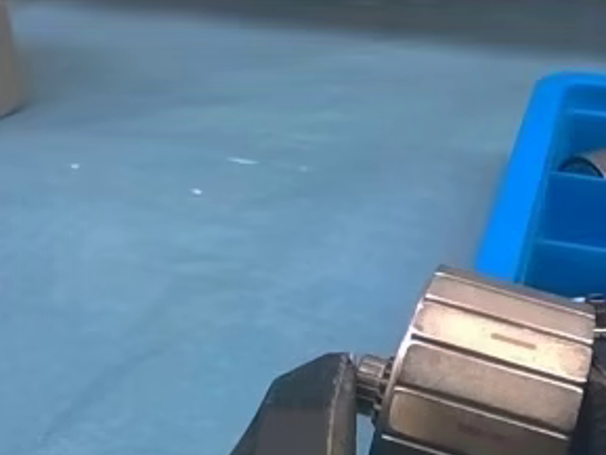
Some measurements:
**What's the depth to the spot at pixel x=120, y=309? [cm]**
Around 32.6 cm.

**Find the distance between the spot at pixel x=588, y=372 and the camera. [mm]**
Around 86 mm.

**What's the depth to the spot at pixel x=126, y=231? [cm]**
Around 38.0 cm.

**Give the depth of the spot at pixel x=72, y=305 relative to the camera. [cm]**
Around 33.0 cm.

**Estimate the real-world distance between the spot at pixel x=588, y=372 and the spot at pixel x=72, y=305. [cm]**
Around 27.3 cm.

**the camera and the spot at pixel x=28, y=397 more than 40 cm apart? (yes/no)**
No.

